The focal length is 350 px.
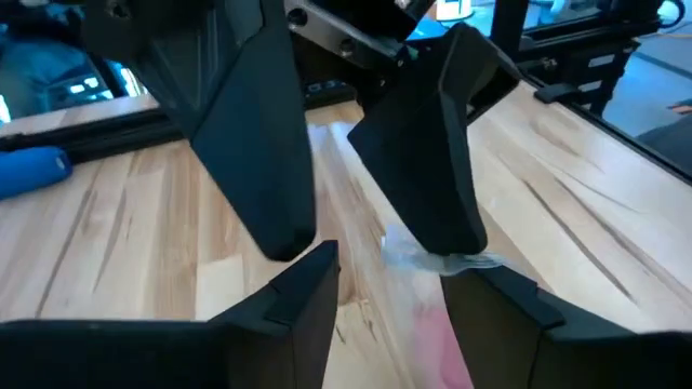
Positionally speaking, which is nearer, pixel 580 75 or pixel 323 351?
pixel 323 351

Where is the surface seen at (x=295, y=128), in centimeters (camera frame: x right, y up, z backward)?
(-1.0, 1.3, -6.6)

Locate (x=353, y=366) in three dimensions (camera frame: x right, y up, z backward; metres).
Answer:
(0.003, -0.115, -0.237)

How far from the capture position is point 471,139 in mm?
413

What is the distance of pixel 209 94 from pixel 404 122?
68 mm

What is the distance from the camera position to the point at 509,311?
6.4 cm

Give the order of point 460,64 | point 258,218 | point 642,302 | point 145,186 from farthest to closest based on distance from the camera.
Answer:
1. point 145,186
2. point 642,302
3. point 460,64
4. point 258,218

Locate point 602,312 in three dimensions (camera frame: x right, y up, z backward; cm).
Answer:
(18.1, -8.2, -24.7)

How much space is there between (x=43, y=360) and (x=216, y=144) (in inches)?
1.82

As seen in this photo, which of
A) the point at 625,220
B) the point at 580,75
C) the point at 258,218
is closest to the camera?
the point at 258,218

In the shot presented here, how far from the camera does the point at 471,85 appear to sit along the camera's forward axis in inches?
4.74

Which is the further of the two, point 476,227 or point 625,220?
point 625,220

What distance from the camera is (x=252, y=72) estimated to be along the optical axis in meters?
0.066

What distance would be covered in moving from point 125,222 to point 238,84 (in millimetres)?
372

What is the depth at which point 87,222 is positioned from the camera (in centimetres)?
37.3

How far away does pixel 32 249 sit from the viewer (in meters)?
0.350

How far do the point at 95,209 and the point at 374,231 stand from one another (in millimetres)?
315

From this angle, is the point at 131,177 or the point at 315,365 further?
the point at 131,177

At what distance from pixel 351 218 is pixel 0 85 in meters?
2.267

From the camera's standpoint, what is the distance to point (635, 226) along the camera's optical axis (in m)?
0.300

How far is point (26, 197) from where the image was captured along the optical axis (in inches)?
16.37

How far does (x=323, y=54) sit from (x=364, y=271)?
8.16 inches

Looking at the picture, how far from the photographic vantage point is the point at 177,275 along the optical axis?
1.014 feet
